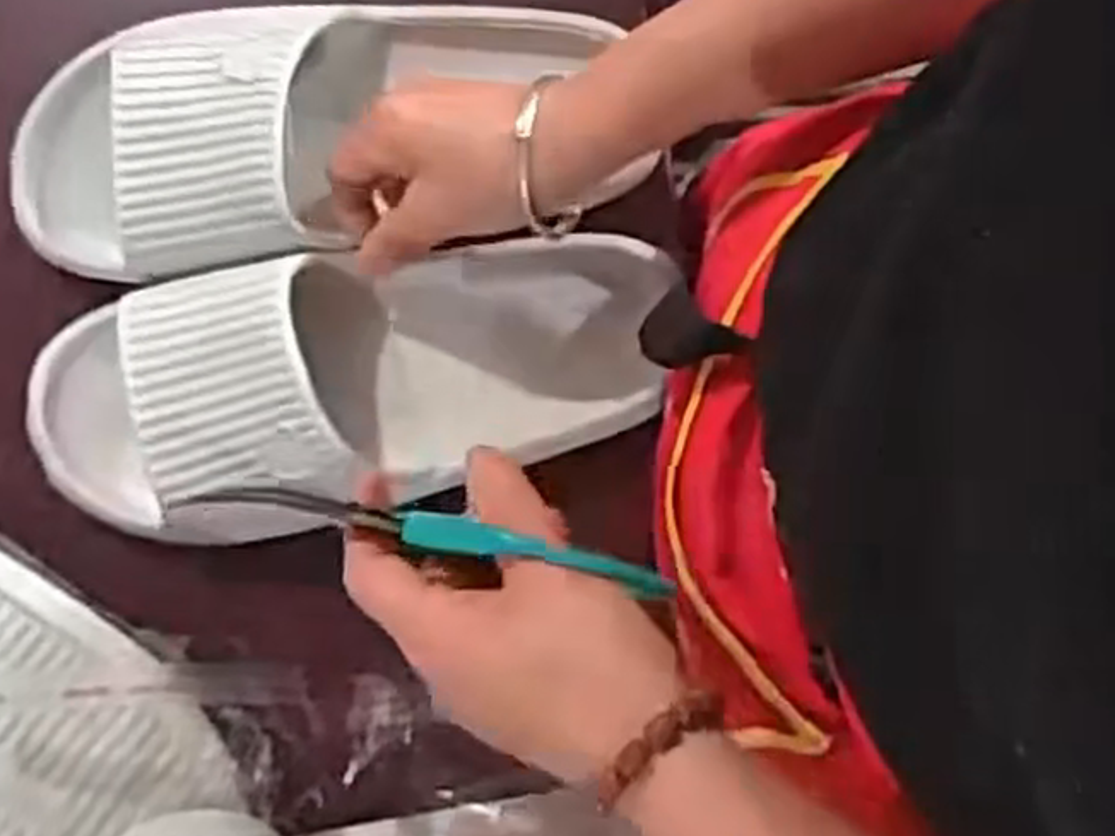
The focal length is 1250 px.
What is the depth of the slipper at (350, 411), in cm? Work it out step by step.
Edges: (27, 424), (673, 281)
Actual span across the line of sight ≈ 26.2 cm
Span in pixels = √((673 - 27)² + (424 - 281)²) = 662 px
Distance from the camera = focal length × actual span / span in pixels = 1250 × 26.2 / 662 = 49.5 cm
